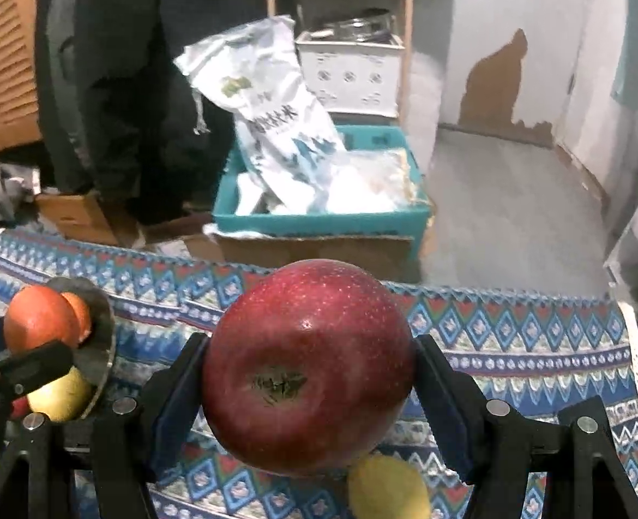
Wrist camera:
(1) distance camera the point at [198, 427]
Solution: about 27.5 centimeters
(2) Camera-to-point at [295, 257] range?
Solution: about 56.9 centimeters
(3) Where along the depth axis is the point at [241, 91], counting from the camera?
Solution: about 46.8 centimeters
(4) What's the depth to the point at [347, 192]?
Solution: about 54.7 centimeters
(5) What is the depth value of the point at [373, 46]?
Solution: about 56.9 centimeters
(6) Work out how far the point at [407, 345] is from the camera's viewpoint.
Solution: about 9.4 centimeters
